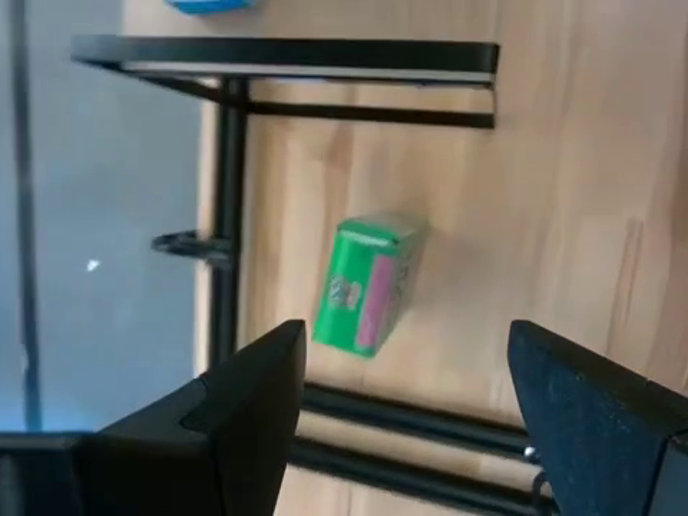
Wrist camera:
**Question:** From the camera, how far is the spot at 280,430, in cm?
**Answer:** Around 8.6 centimetres

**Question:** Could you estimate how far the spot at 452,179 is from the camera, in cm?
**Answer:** Around 35.6 centimetres

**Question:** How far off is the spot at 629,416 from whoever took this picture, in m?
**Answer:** Around 0.061 metres

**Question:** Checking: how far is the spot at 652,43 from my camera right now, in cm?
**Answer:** Around 30.1 centimetres

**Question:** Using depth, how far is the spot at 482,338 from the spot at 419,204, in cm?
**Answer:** Around 11.9 centimetres

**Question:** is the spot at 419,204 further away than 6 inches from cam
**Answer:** Yes

